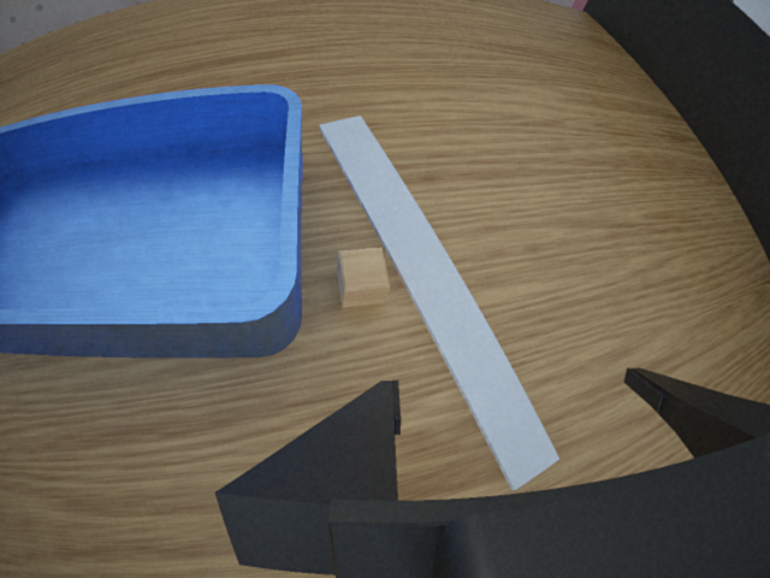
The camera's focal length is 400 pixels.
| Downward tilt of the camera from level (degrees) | 64 |
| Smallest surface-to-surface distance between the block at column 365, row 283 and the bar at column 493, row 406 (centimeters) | 1 |
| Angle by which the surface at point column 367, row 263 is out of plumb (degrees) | 90 |
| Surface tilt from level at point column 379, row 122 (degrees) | 0 |
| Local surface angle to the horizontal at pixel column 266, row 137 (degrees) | 90 |
